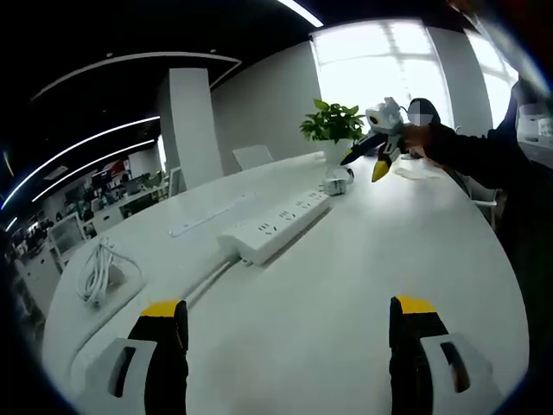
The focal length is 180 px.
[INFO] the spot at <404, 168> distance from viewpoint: 25.1 inches
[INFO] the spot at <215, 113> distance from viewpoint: 128.8 inches
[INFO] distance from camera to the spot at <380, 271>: 6.7 inches
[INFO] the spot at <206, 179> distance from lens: 100.4 inches
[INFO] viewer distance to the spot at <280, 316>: 5.6 inches
